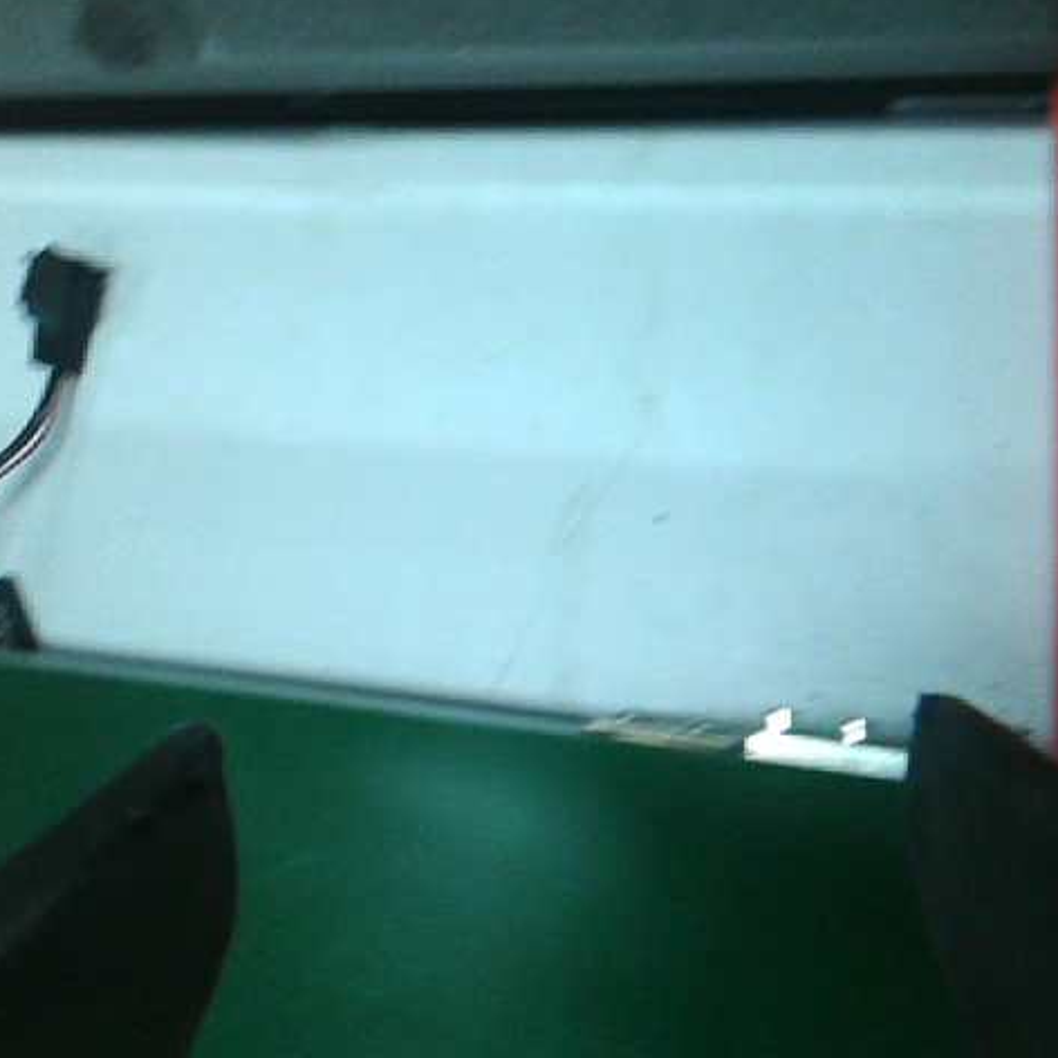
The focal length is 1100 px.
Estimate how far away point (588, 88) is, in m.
0.330
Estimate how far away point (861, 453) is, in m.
0.289
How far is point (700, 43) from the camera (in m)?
0.276
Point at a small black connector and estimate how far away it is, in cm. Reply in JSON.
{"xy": [61, 294], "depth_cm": 34.6}
